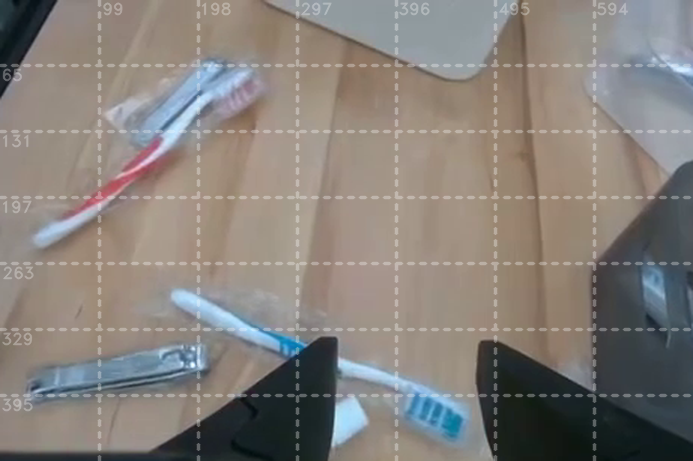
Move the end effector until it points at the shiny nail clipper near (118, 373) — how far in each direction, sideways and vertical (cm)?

Jog 12.7 cm left and 6.5 cm down.

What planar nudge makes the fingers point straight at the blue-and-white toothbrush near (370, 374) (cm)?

I'd say 1.1 cm left and 7.5 cm down.

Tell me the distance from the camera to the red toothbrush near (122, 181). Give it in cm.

It's about 26.8 cm away.

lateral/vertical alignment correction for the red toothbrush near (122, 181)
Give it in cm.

Needs 14.8 cm left and 1.0 cm up to point at the red toothbrush near (122, 181).

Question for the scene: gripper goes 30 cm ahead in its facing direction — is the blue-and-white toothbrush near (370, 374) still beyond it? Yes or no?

no

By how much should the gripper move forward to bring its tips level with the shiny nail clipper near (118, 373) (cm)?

9.7 cm forward.

